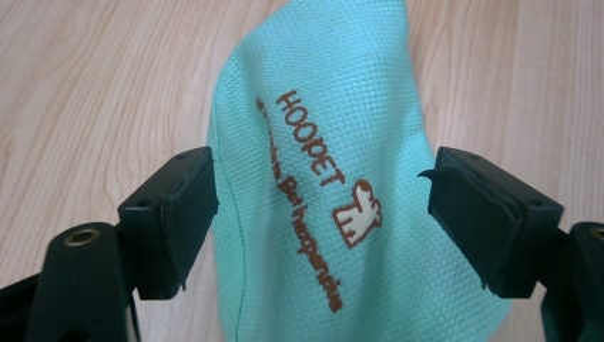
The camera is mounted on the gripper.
distance camera pixel 9,242
A. 16.8cm B. 27.7cm
A
From the camera's point of view, is the cloth at 314,107 or pixel 513,260 farther away?
A. pixel 513,260 B. the cloth at 314,107
B
So how far away from us is pixel 497,262 in this picture?
A. 7.3cm B. 4.9cm
A
Which of pixel 499,81 or pixel 335,250 is the shorter distance from the camera?
A. pixel 335,250 B. pixel 499,81
A
